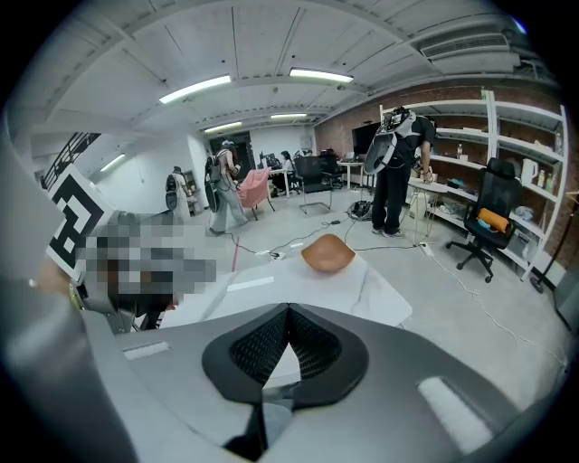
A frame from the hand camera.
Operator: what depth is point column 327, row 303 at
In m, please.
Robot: 0.470
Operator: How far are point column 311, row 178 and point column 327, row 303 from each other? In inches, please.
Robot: 91.0
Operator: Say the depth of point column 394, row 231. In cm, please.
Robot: 137.4
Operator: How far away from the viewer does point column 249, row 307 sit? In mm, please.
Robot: 493
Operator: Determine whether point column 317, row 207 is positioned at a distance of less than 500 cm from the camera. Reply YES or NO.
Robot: YES
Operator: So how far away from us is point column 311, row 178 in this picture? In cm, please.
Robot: 237.0
